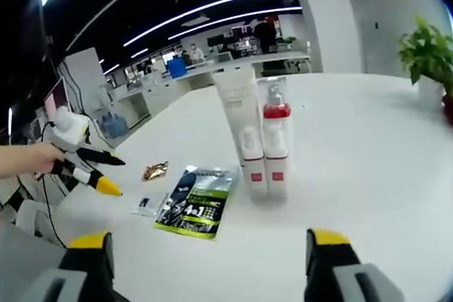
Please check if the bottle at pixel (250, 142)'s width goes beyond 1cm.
yes
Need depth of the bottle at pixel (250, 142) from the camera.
approx. 21.2cm
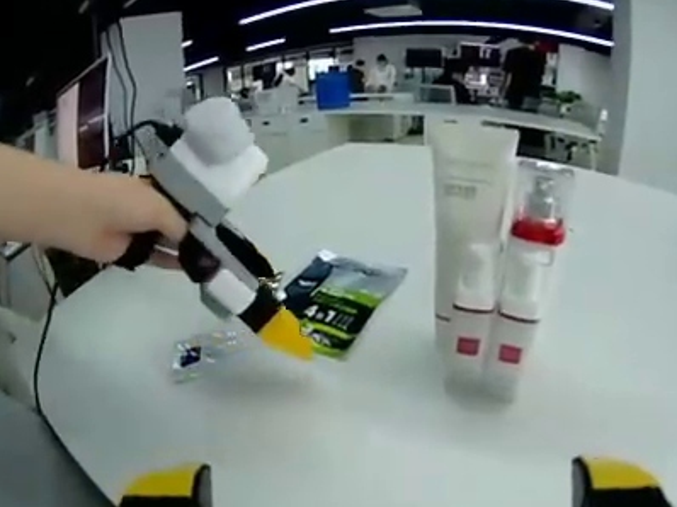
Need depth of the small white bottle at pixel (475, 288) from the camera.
approx. 21.3cm
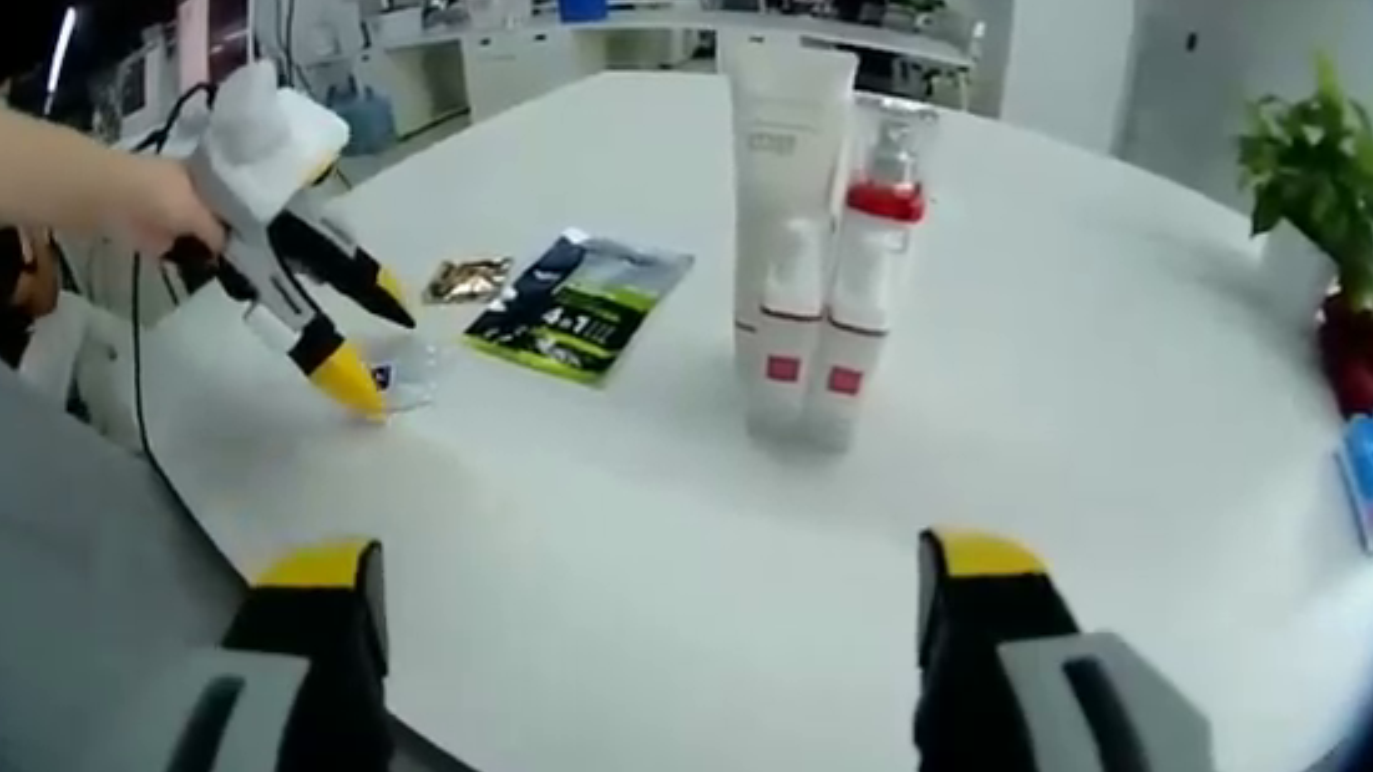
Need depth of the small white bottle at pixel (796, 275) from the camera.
approx. 21.0cm
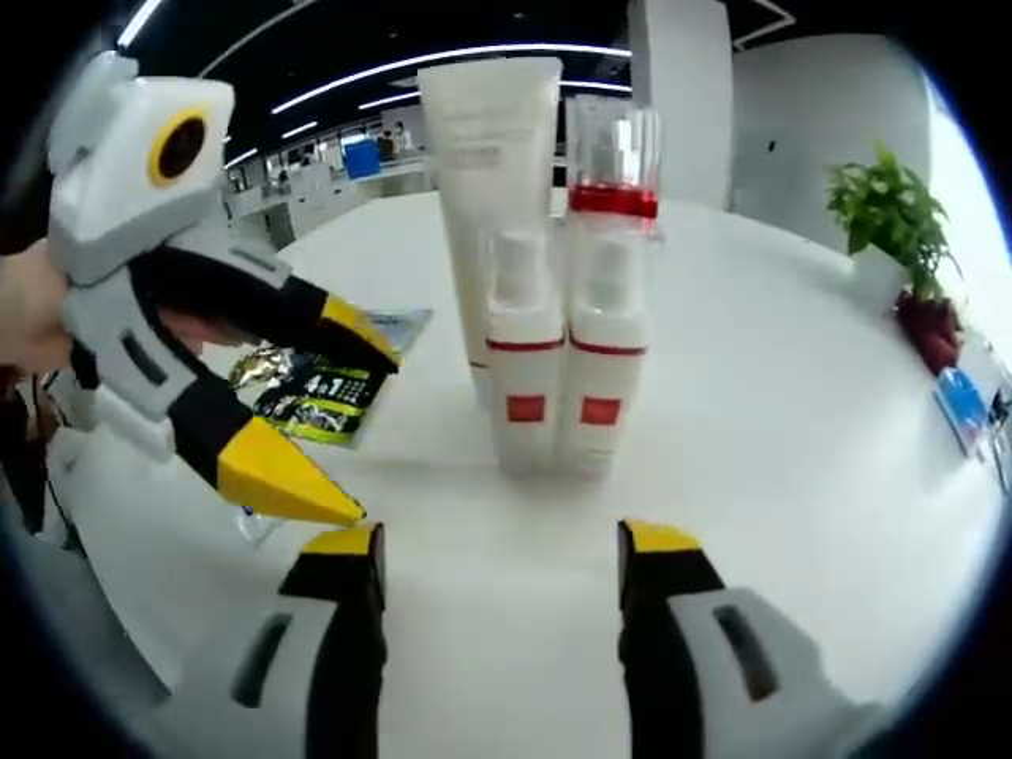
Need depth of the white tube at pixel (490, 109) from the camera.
approx. 10.1cm
